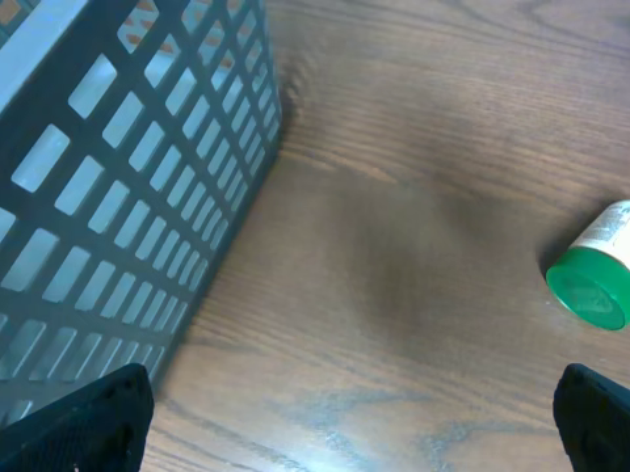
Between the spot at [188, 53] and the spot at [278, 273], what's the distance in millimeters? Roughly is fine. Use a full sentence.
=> As the crow flies, the spot at [188, 53] to the spot at [278, 273] is 209 mm.
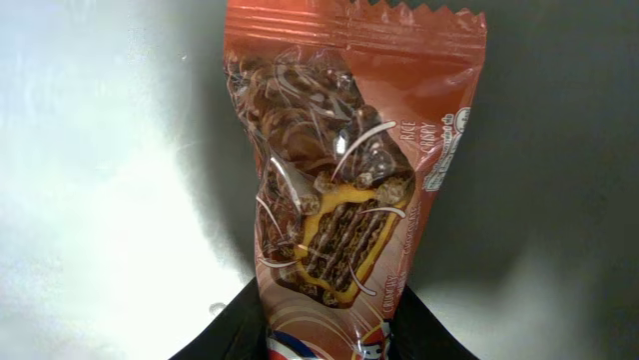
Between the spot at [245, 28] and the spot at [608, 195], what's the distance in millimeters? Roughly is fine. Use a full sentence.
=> As the crow flies, the spot at [245, 28] to the spot at [608, 195] is 98 mm.
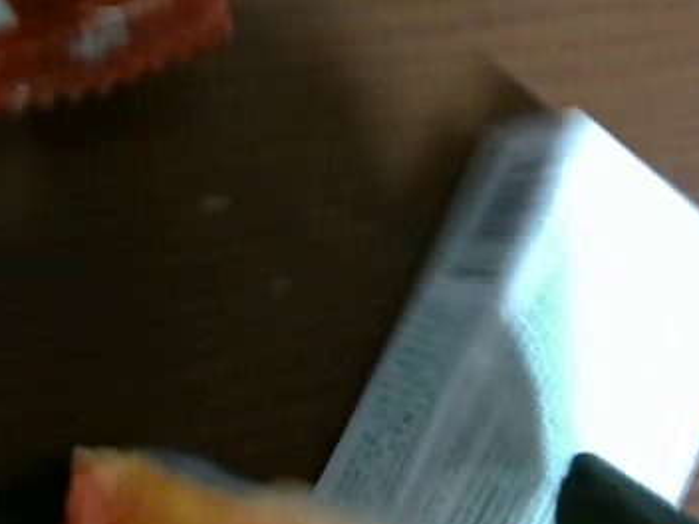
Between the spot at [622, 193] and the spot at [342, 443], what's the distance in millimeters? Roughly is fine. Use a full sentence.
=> As the crow flies, the spot at [622, 193] to the spot at [342, 443] is 63 mm.
